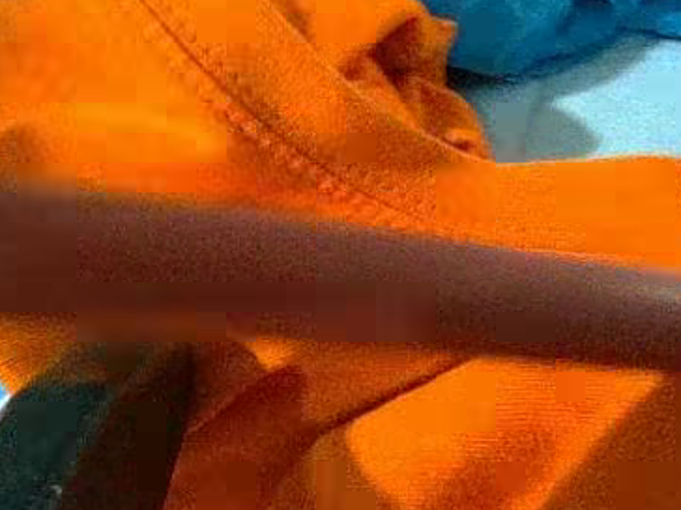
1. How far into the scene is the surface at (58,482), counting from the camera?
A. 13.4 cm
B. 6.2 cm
B
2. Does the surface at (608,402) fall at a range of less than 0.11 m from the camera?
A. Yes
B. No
A
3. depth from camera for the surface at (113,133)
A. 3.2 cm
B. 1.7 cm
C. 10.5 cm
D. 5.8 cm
C
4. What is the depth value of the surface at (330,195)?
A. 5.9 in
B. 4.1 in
B
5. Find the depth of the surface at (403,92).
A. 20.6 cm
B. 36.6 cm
A
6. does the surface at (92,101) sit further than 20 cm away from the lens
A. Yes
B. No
B
